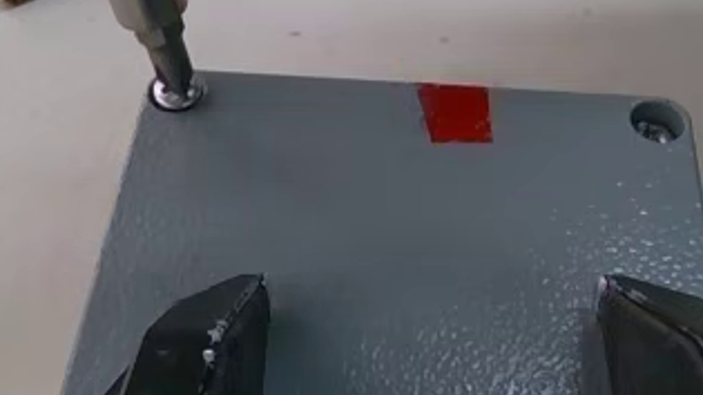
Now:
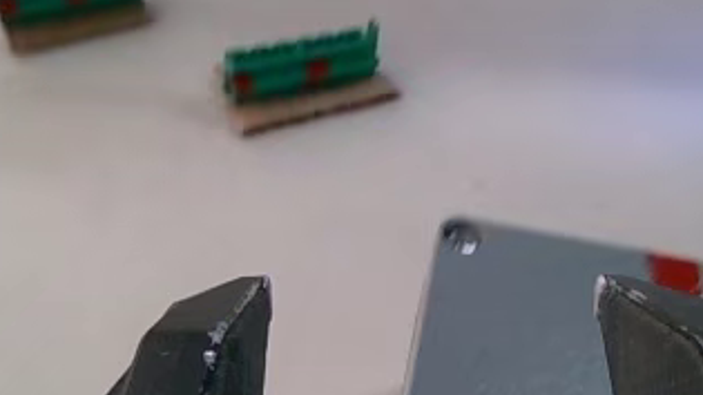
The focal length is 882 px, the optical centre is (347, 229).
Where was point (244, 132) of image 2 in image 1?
[7, 0]
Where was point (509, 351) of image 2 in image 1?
[226, 234]
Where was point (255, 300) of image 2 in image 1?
on the gripper
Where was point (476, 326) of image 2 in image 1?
[184, 206]
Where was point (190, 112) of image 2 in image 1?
out of view
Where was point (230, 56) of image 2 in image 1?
out of view
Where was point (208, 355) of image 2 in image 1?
on the gripper
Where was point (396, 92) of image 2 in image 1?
out of view
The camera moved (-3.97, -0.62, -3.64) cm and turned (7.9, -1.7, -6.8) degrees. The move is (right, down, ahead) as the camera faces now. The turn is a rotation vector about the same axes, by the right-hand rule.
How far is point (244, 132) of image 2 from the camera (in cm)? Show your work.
Same point in image 1: (7, 0)
Lens distortion: small
Corrected for the turn = (7, 0) rotated by (-7.9, 1.7, 6.8) degrees = (67, 92)
Disparity in x = 67 - 244 = -177 px
Pixels from centre = 67 - 347 = -280 px
Depth = (focal length · move right - pixels from centre · move ahead) / disparity = (882 · (-3.97) - (-280) · (-3.64)) / (-177) = (-3501.54 - 1019.2) / (-177) = -4520.74 / (-177) = 25.5 cm
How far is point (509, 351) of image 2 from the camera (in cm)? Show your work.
Same point in image 1: (226, 234)
Lens distortion: small
Corrected for the turn = (226, 234) rotated by (-7.9, 1.7, 6.8) degrees = (245, 343)
Disparity in x = 245 - 509 = -264 px
Pixels from centre = 245 - 347 = -102 px
Depth = (focal length · move right - pixels from centre · move ahead) / disparity = (882 · (-3.97) - (-102) · (-3.64)) / (-264) = (-3501.54 - 371.28) / (-264) = -3872.82 / (-264) = 14.7 cm
